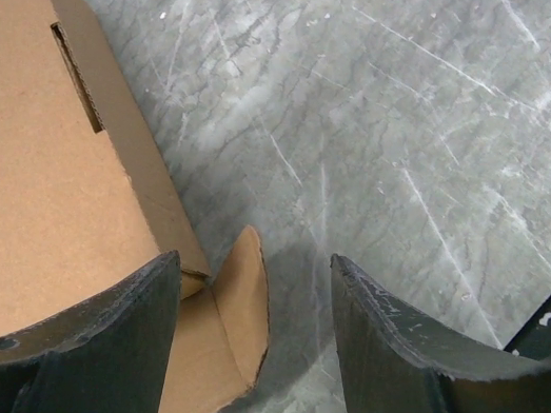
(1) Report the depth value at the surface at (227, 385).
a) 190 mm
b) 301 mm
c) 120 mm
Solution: a
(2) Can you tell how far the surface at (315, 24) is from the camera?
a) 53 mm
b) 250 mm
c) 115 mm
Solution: b
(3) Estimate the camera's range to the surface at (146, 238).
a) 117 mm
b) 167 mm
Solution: b
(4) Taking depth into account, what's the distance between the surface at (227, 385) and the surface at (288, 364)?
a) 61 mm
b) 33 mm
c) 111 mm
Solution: b
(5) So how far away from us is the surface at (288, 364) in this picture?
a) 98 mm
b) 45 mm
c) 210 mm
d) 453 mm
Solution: c
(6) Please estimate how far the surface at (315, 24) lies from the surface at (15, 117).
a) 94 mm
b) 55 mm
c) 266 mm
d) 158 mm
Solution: d
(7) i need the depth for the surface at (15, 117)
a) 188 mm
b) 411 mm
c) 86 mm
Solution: a
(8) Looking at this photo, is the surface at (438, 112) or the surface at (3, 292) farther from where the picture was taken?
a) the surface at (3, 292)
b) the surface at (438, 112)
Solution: b
